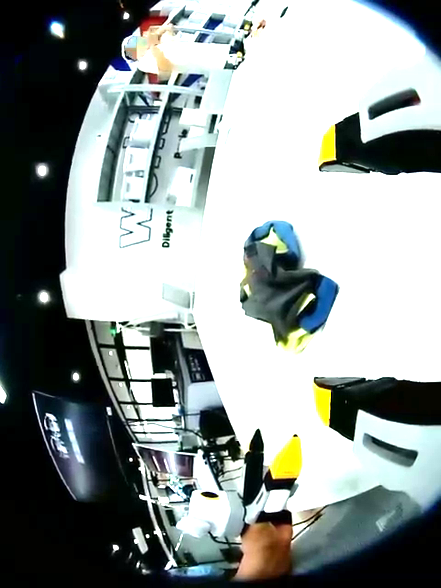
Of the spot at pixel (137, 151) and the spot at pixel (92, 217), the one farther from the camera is the spot at pixel (92, 217).
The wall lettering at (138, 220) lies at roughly 2.3 m from the camera.
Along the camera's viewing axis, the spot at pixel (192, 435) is 3.5 m out.
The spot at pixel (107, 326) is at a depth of 3.2 m.
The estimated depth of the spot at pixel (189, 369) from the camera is 2.2 m.
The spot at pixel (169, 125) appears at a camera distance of 1.9 m.
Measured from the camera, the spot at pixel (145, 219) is 2.4 m away.
